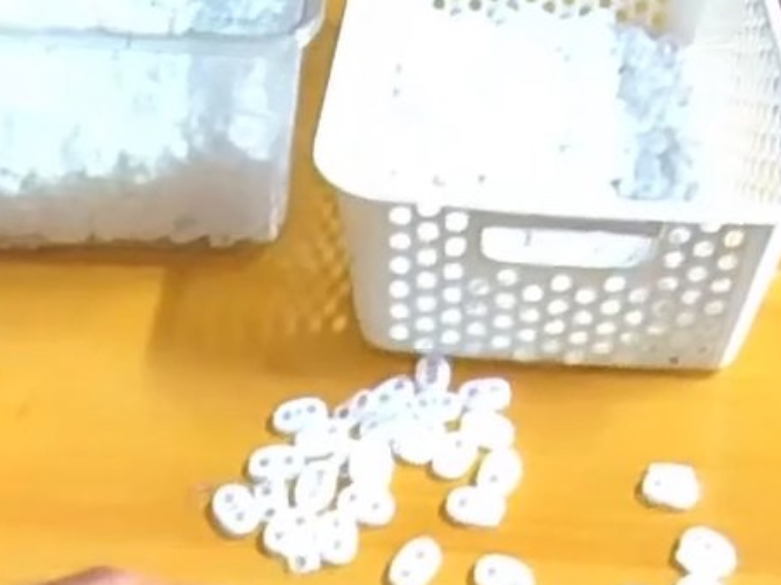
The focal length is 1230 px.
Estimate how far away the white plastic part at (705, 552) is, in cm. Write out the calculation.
Endpoints: (672, 553), (737, 553)
Actual size: about 2.6 cm
Apparent size = 737 - 672 = 65 px
Depth = focal length * actual size / apparent size = 1230 * 2.6 / 65 = 49.2 cm
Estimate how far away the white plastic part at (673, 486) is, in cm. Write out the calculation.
Endpoints: (637, 488), (700, 488)
Actual size: about 2.7 cm
Apparent size = 700 - 637 = 63 px
Depth = focal length * actual size / apparent size = 1230 * 2.7 / 63 = 52.7 cm
